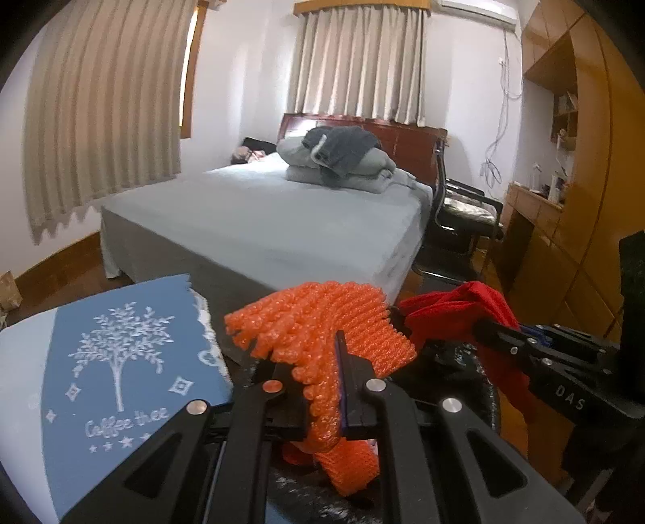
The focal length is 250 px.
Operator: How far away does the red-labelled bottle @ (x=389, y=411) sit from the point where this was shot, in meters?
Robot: The camera can't see the red-labelled bottle from here.
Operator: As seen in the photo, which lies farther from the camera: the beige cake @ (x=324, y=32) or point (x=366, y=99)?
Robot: I don't see any beige cake in this image.
